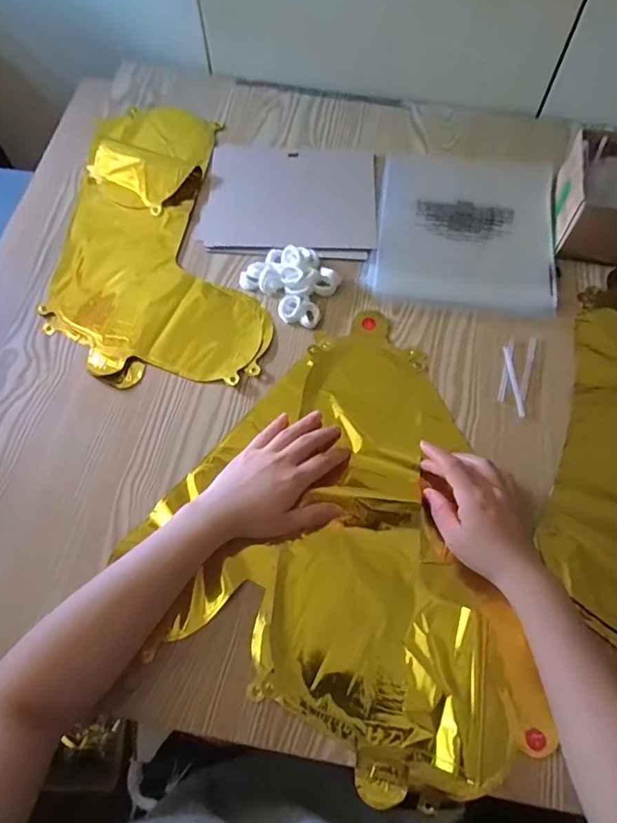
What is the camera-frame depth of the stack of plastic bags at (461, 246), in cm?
56.8
